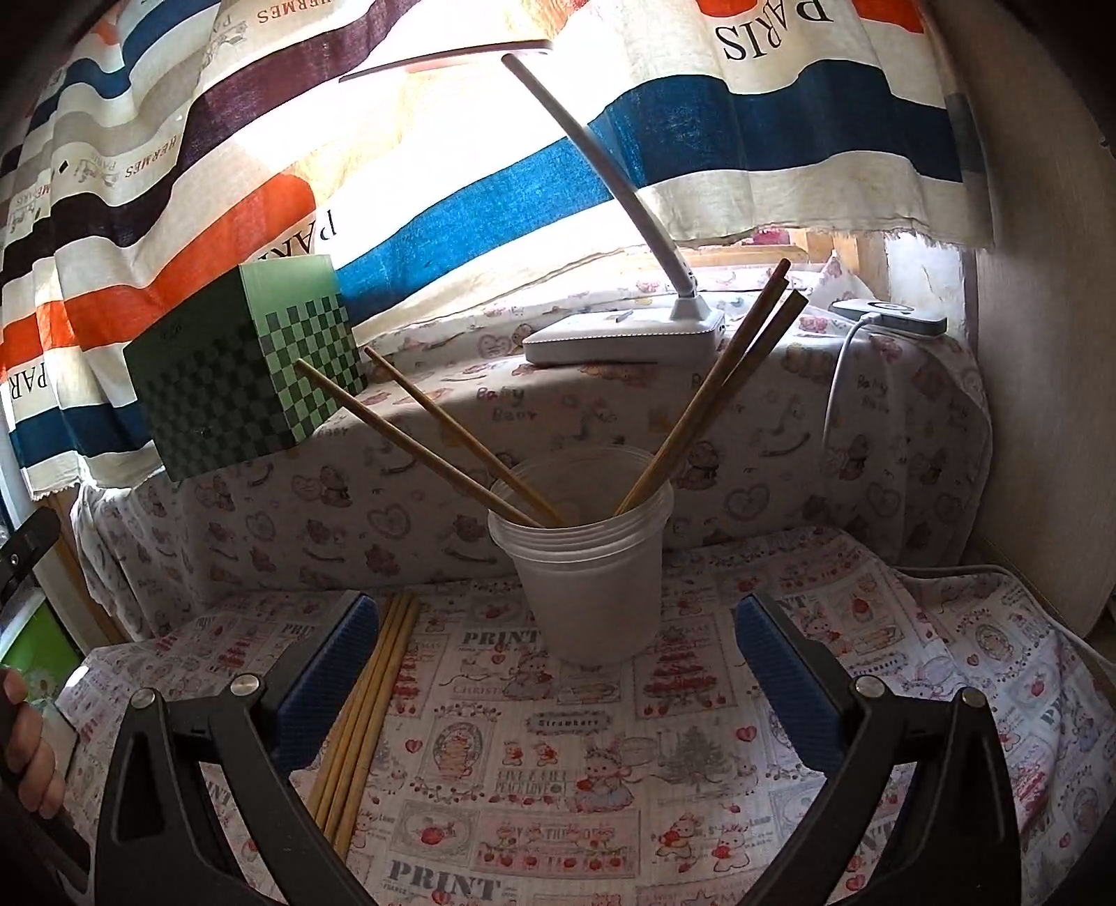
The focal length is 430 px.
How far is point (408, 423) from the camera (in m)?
0.27
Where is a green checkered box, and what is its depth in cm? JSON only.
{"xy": [222, 394], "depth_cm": 23.2}
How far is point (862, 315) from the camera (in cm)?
24.3
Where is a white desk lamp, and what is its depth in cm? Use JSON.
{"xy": [680, 334], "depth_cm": 22.9}
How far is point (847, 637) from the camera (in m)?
0.20
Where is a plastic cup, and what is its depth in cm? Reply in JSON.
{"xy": [591, 577], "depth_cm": 19.7}
